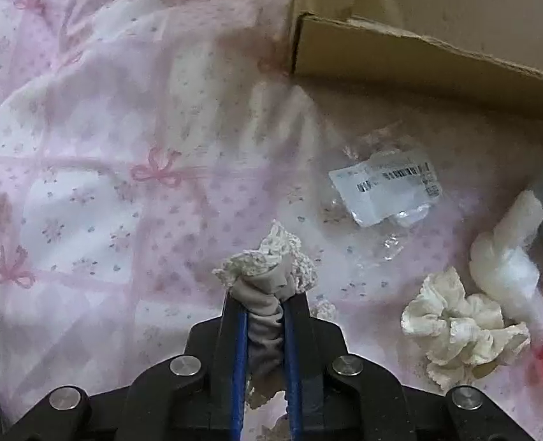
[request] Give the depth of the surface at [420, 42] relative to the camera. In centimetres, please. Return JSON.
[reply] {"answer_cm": 11.3}
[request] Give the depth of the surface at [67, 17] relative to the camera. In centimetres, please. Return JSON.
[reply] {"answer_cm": 21.0}
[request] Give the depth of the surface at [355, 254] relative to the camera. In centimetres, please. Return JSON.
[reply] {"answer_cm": 17.9}
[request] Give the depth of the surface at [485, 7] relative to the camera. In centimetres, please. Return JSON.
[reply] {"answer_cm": 19.6}
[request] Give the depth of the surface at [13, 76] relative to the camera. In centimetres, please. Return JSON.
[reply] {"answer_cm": 19.9}
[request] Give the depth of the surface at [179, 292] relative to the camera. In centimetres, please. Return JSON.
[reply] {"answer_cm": 17.4}
